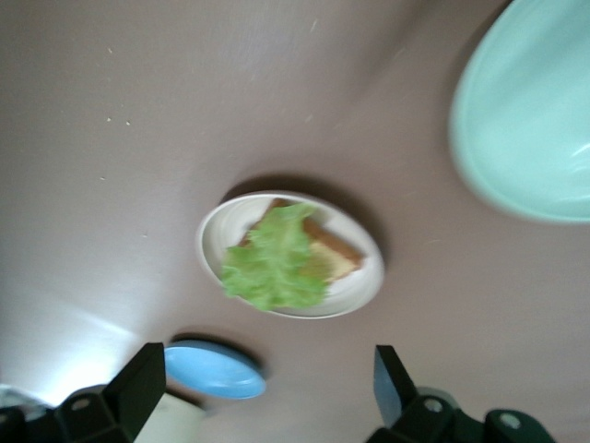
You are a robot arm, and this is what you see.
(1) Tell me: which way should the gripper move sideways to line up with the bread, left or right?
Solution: Right.
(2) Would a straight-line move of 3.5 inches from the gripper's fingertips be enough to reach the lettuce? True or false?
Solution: False.
